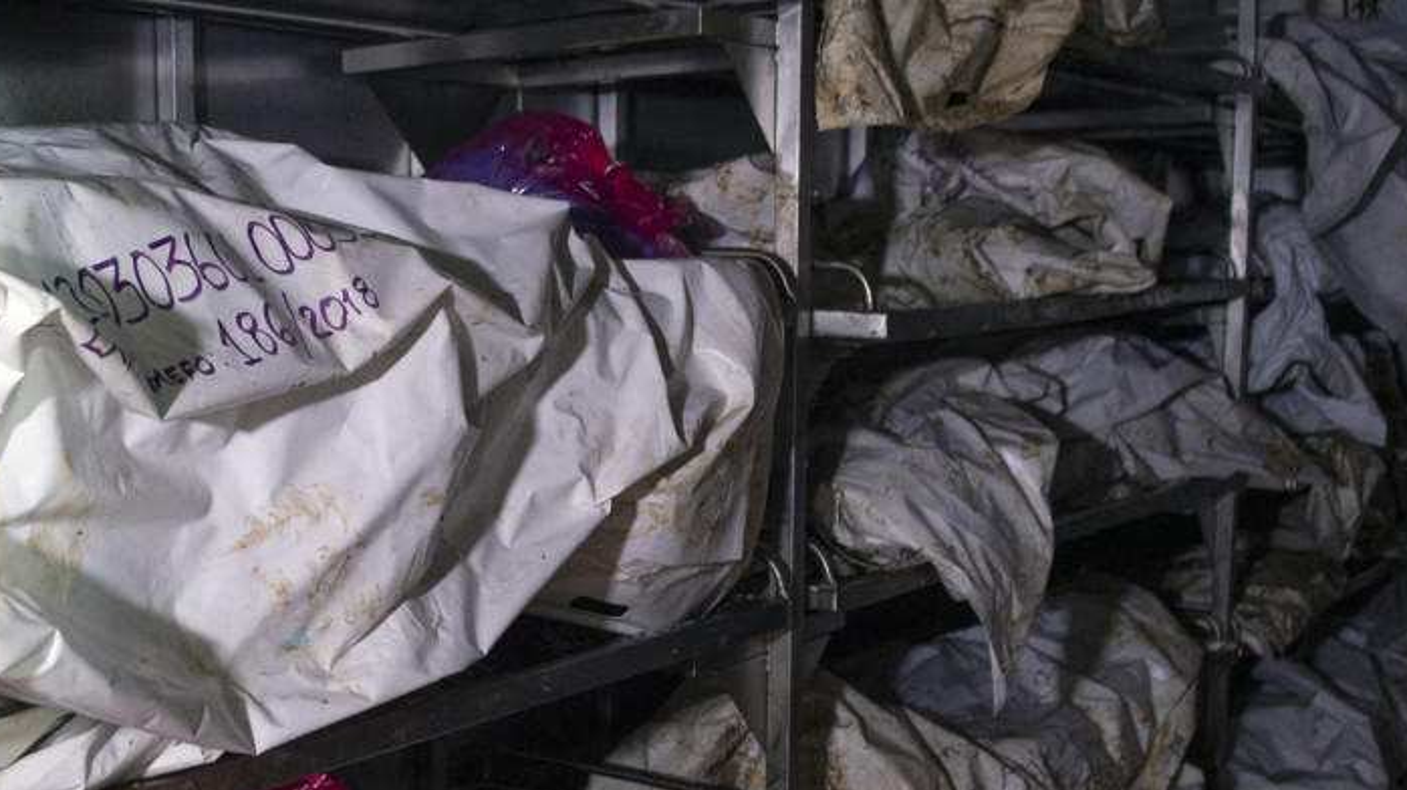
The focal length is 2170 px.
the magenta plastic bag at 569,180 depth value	275.6 centimeters.
